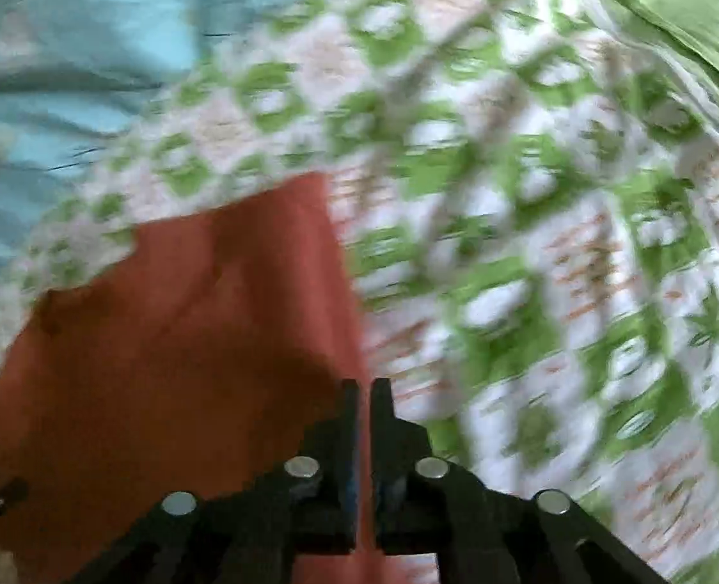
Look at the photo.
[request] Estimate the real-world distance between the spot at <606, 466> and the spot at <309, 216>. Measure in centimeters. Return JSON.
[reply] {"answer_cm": 16}
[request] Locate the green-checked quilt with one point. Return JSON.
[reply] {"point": [590, 264]}
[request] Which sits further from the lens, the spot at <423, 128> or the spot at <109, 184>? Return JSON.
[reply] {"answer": "spot at <109, 184>"}
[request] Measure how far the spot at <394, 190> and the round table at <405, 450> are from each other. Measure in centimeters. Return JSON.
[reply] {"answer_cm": null}
